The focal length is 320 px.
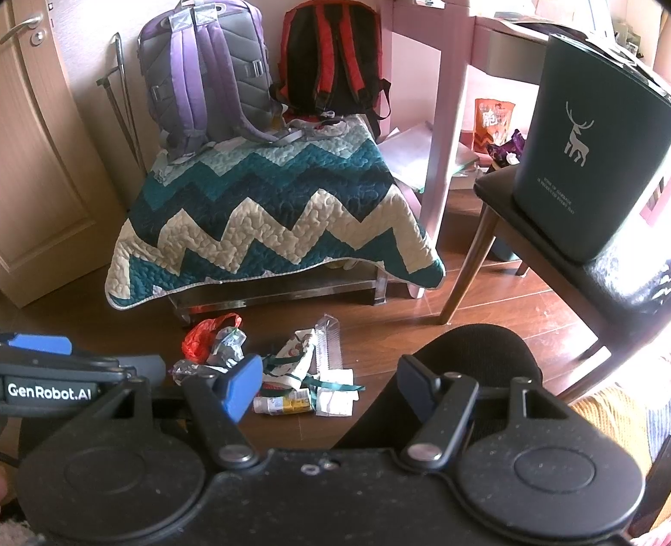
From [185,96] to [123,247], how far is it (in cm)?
35.6

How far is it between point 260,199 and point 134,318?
649 millimetres

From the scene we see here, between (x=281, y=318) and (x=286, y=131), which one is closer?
(x=286, y=131)

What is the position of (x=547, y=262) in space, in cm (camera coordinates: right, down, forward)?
(34.7, -2.1, 44.2)

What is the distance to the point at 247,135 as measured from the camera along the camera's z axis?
70.9 cm

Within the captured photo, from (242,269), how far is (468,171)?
727mm

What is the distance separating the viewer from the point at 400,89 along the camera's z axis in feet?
2.879

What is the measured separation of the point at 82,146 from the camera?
0.717m

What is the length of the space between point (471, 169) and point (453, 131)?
0.452m

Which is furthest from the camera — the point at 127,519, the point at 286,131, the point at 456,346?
the point at 286,131

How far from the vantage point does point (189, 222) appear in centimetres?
58.1

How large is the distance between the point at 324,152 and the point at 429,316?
0.516m

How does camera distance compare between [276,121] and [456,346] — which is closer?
[456,346]

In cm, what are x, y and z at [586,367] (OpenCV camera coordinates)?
(77.0, 28.1, 72.3)

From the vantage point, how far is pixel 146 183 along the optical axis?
697mm

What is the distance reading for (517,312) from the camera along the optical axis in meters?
0.862

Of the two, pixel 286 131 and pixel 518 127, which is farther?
pixel 518 127

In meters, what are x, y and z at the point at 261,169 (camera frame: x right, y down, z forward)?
(-0.166, -0.233, 0.684)

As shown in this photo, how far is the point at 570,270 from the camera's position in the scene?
40.6cm

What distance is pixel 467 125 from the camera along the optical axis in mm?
1003

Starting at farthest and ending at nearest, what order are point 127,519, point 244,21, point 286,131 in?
1. point 286,131
2. point 244,21
3. point 127,519

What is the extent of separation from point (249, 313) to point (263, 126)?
52.2 cm

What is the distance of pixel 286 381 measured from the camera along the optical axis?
67.9 cm
